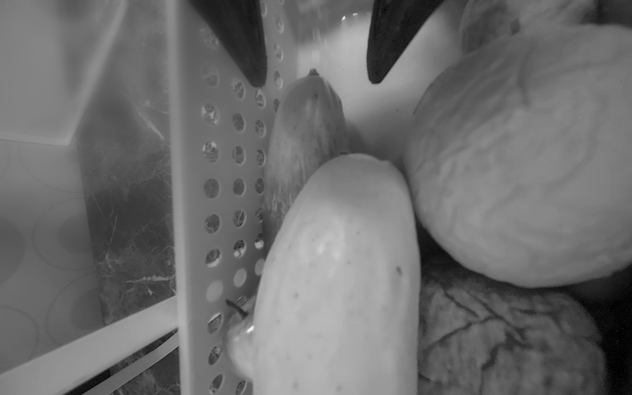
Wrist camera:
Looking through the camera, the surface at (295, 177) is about 0.106 m away.
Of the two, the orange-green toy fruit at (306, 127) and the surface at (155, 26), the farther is the surface at (155, 26).
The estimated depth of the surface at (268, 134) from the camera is 0.129 m.
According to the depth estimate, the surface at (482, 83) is 0.058 m from the camera.
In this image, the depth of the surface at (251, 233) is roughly 0.122 m.
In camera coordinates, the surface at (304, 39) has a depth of 0.144 m.
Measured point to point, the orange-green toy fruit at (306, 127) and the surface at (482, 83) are 0.066 m apart.
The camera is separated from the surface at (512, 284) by 0.070 m.
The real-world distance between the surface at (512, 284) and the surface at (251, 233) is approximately 0.111 m.
